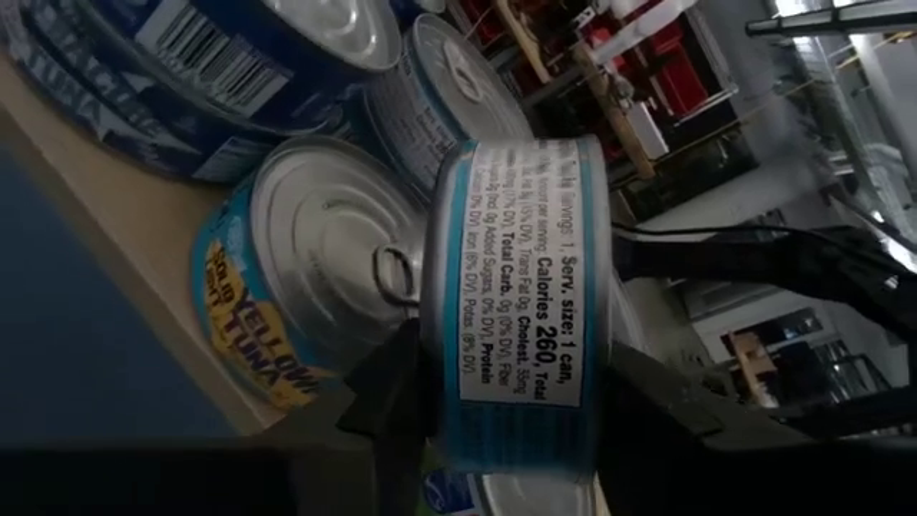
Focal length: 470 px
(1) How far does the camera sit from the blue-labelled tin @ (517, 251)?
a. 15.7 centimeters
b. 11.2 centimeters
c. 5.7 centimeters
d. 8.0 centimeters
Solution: d
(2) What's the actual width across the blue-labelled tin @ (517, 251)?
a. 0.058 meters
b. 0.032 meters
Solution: b
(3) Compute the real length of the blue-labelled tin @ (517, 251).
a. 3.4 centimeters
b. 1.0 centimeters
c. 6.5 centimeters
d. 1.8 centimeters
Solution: c
